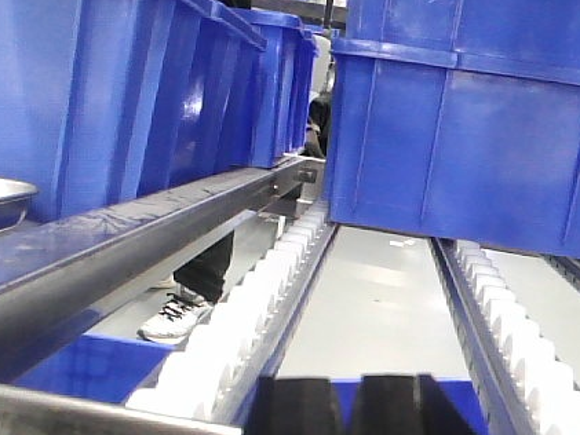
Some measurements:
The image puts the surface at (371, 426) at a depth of 10 cm.
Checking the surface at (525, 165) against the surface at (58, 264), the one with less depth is the surface at (58, 264).
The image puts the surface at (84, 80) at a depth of 45 cm.
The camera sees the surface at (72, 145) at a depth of 46 cm.
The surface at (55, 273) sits 31 cm from the camera.
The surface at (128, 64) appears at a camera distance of 44 cm.
